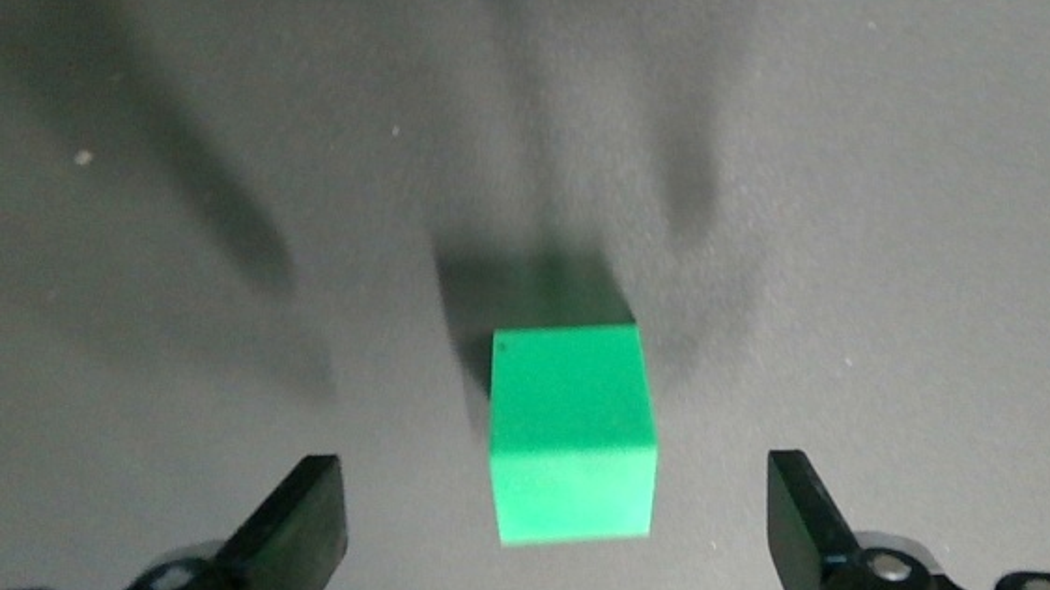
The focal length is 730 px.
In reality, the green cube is 3.4 cm wide.
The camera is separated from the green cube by 15.1 cm.
